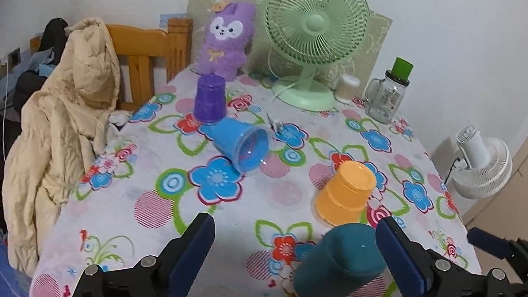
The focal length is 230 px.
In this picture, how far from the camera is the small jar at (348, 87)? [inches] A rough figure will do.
roughly 24 inches
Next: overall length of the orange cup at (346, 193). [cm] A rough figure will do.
roughly 9 centimeters
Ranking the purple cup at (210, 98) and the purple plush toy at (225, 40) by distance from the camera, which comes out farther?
the purple plush toy
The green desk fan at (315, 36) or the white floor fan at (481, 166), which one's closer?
the green desk fan
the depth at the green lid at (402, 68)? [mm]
roughly 508 millimeters
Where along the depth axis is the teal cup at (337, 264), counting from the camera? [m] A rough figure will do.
roughly 0.15 meters
